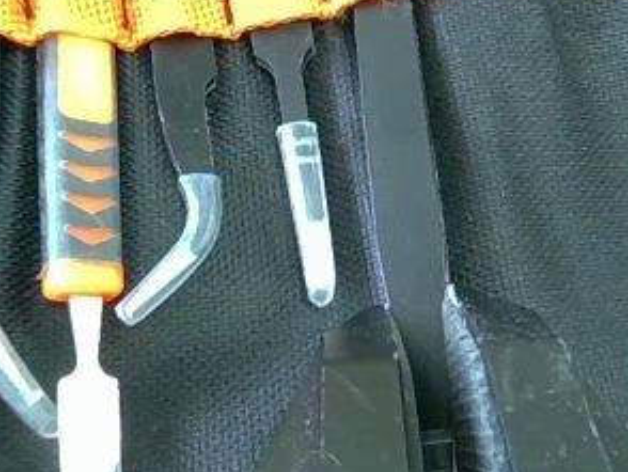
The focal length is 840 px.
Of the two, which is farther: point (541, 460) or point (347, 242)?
point (347, 242)

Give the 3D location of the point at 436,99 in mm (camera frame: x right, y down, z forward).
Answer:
(17, -19, 118)

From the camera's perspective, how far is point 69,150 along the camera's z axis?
115mm

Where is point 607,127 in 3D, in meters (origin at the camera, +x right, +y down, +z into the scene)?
(0.043, -0.016, 0.122)

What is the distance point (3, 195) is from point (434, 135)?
2.32 inches

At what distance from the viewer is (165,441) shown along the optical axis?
105mm

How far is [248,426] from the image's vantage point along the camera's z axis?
0.338ft

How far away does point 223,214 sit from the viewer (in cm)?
11.8

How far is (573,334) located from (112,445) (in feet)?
0.196

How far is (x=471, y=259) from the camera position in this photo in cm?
11.0

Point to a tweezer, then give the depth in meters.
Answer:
[396, 135], 0.114 meters

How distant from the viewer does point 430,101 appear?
11.8 centimetres

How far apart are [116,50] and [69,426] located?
2.19 inches

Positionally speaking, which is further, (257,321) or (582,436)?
(257,321)

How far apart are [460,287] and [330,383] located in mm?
29

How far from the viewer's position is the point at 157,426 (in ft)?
0.347

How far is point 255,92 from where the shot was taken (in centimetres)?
12.6

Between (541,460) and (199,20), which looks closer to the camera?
(541,460)
